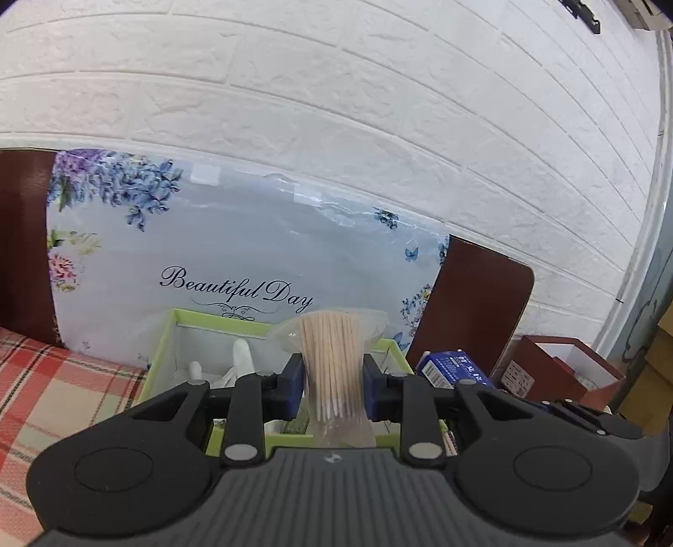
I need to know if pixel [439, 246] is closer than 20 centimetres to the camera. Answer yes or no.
no
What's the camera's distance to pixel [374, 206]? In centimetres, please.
~34.7 centimetres
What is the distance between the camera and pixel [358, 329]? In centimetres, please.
~14.5 centimetres
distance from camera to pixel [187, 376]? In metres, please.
~0.324 metres
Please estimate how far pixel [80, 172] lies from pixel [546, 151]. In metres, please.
~0.614 metres
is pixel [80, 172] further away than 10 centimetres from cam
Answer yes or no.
yes
